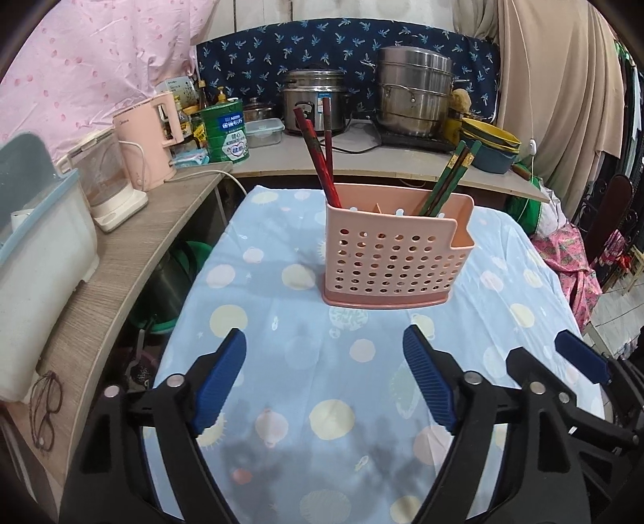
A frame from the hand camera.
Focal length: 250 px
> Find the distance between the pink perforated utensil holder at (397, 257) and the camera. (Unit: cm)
26.4
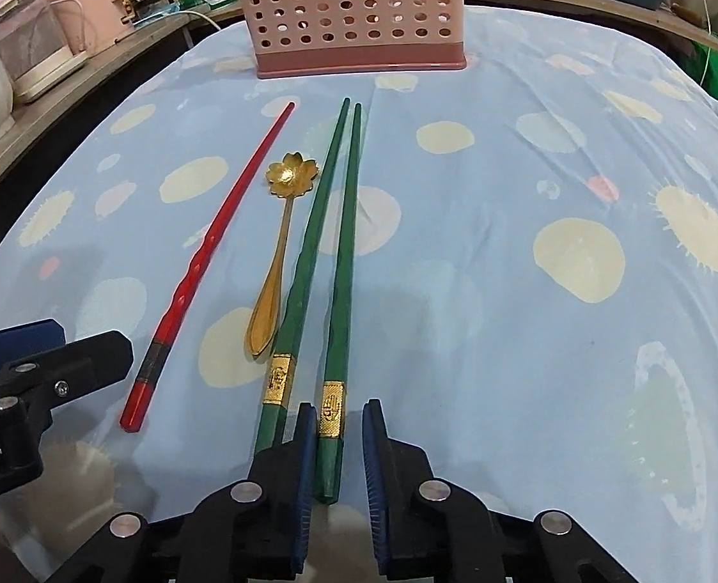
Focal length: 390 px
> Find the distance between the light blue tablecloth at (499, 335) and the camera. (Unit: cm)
13.8
